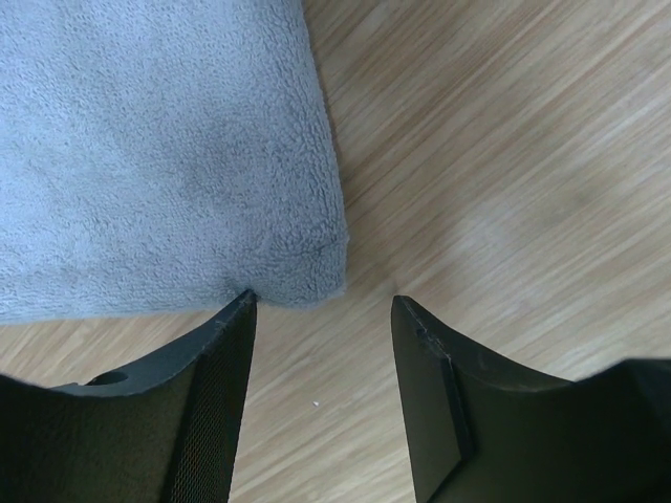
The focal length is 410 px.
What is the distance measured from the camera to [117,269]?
0.526 feet

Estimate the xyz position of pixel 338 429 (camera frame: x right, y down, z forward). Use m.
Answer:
(0.001, 0.078, 0.182)

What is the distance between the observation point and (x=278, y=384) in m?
0.178

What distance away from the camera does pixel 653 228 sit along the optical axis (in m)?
0.135

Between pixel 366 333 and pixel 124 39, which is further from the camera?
pixel 366 333

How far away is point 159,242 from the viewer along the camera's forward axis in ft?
0.508

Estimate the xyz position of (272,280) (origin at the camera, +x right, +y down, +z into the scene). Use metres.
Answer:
(-0.024, 0.010, 0.156)

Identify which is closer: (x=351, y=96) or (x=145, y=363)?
(x=145, y=363)

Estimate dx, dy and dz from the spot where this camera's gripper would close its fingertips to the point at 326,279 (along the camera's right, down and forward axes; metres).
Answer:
(0.000, -0.009, 0.005)

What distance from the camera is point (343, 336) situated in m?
0.165

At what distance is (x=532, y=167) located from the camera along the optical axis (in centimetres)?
13.3

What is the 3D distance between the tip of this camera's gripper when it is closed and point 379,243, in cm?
2.9

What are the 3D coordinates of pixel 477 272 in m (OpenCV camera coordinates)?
(0.051, 0.007, 0.148)

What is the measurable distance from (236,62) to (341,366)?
4.72 inches

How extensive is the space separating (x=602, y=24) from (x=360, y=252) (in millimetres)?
100

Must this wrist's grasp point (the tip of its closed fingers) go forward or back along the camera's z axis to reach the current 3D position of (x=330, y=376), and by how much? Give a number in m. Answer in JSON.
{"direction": "forward", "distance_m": 0.023}

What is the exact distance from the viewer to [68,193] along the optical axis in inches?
5.98

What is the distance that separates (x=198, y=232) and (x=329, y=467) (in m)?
0.124

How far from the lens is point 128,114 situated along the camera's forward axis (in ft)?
0.462

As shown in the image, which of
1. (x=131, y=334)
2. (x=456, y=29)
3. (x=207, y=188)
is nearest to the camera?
(x=456, y=29)

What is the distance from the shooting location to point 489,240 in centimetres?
14.4

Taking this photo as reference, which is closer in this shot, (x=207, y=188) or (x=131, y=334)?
(x=207, y=188)

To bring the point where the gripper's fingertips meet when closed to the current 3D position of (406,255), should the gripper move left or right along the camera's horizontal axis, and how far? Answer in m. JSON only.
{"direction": "right", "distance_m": 0.029}

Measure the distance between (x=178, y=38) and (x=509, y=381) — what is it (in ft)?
0.448

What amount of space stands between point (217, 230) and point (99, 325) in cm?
7.8

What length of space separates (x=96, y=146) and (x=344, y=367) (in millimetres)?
125

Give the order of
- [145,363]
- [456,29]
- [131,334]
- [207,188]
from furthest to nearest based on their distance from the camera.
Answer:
[131,334]
[207,188]
[456,29]
[145,363]
